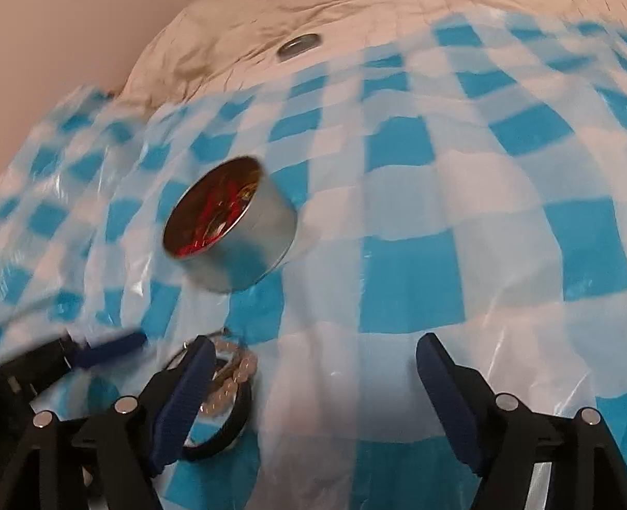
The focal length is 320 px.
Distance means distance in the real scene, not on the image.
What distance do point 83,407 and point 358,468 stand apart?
0.21 m

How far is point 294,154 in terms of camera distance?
0.29 meters

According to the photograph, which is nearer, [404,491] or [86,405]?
[404,491]

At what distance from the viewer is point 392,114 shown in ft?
0.77

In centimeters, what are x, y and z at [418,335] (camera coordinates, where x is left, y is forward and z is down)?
(-5.1, 14.5, 3.9)

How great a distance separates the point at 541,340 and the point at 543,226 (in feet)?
0.20

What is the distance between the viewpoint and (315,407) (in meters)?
0.14

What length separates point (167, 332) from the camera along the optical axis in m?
0.22

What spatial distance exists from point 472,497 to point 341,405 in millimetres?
73

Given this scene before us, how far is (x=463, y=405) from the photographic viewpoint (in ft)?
0.24

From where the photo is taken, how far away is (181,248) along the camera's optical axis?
0.24 metres

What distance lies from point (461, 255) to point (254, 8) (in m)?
0.99

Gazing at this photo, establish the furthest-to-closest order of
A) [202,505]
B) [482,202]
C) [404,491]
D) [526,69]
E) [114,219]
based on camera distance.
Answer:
[114,219] > [526,69] > [482,202] > [202,505] > [404,491]

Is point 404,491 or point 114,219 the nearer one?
point 404,491

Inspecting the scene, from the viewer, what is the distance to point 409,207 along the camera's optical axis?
0.18 metres

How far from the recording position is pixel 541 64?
23.1 cm

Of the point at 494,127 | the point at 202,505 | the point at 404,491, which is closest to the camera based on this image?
the point at 404,491

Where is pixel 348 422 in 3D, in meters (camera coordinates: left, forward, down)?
(-0.016, 0.126, 0.074)

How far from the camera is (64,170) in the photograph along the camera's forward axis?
1.252 feet

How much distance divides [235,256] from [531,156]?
0.21 metres

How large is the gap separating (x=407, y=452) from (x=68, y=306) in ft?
1.38

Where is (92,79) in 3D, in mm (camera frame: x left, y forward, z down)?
(697, 713, -557)

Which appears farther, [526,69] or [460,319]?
[526,69]
